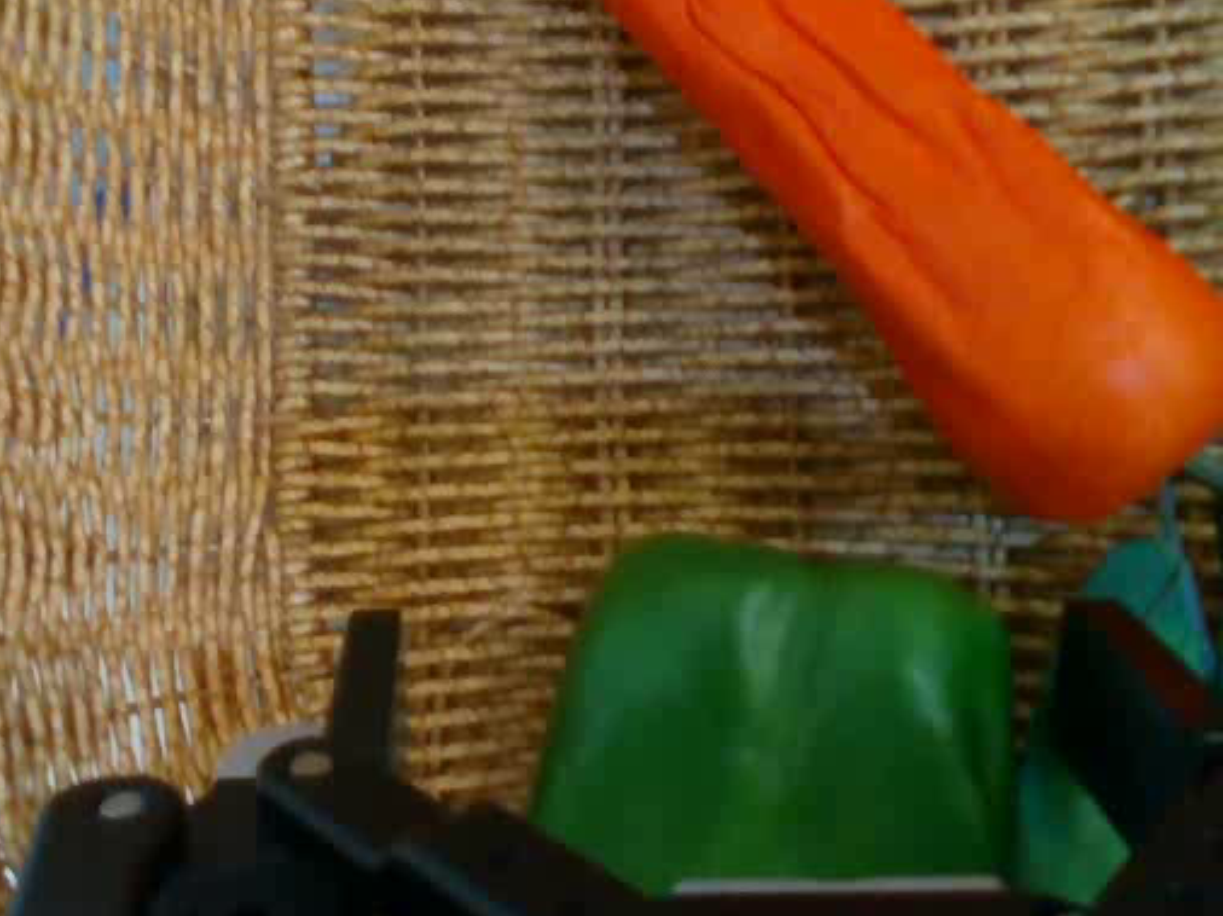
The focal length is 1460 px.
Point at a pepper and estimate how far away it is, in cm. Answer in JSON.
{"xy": [774, 714], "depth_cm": 18.1}
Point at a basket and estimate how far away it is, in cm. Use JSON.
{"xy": [286, 271], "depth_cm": 26.1}
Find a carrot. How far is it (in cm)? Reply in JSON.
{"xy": [1055, 337], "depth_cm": 20.1}
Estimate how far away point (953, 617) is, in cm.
18.4
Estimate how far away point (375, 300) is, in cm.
26.0
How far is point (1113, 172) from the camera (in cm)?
23.7
